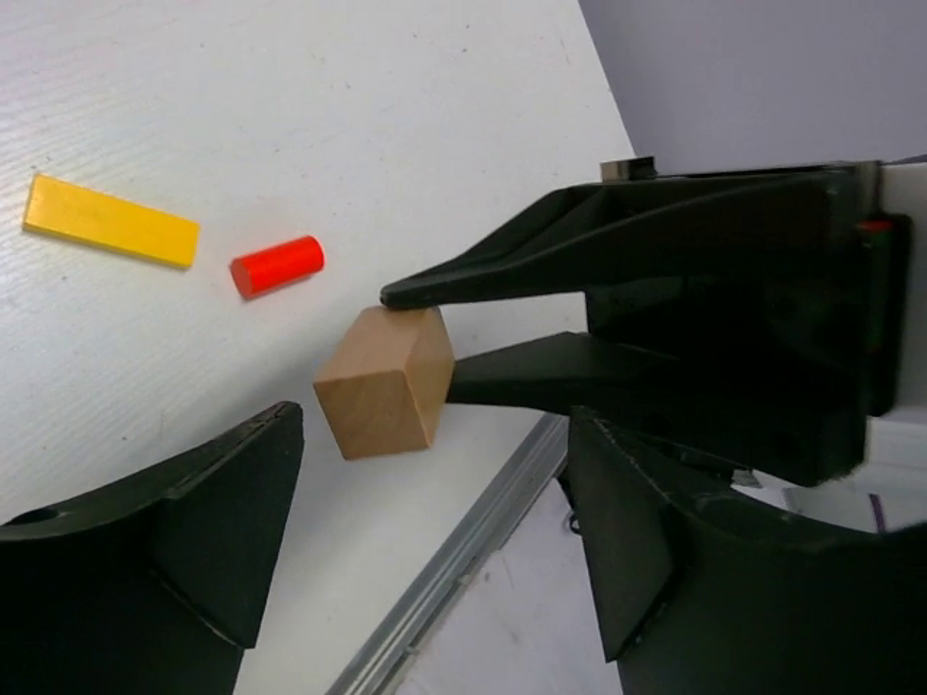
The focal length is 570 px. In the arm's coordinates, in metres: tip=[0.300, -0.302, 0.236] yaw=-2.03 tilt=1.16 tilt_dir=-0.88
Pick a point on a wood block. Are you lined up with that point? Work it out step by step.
Wood block: at (381, 390)
Where the gripper would land, going straight down: (429, 416)
Error right in the picture ~ -0.016 m
Error up in the picture ~ 0.007 m
Picture right, in the arm's axes = (cos(yaw), sin(yaw)) = (cos(-2.03), sin(-2.03)) = (-0.443, -0.896)
Picture up, in the arm's axes = (-sin(yaw), cos(yaw)) = (0.896, -0.443)
Move = error right * picture right + error up * picture up = -0.016 * (-0.443, -0.896) + 0.007 * (0.896, -0.443) = (0.013, 0.011) m
New position = tip + move = (0.300, -0.302) + (0.013, 0.011) = (0.313, -0.291) m
Length of the move = sqrt(0.013**2 + 0.011**2) = 0.017 m
Lined up (within 0.02 m)? 0.017 < 0.02, so yes
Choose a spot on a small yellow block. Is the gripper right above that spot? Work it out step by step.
Small yellow block: at (65, 210)
Where the gripper would land, going straight down: (429, 416)
Error right in the picture ~ -0.058 m
Error up in the picture ~ 0.096 m
Picture right, in the arm's axes = (cos(yaw), sin(yaw)) = (cos(-2.03), sin(-2.03)) = (-0.443, -0.896)
Picture up, in the arm's axes = (-sin(yaw), cos(yaw)) = (0.896, -0.443)
Move = error right * picture right + error up * picture up = -0.058 * (-0.443, -0.896) + 0.096 * (0.896, -0.443) = (0.112, 0.009) m
New position = tip + move = (0.300, -0.302) + (0.112, 0.009) = (0.412, -0.293) m
Length of the move = sqrt(0.112**2 + 0.009**2) = 0.112 m
Lined up (within 0.02 m)? 0.112 >= 0.02, so no
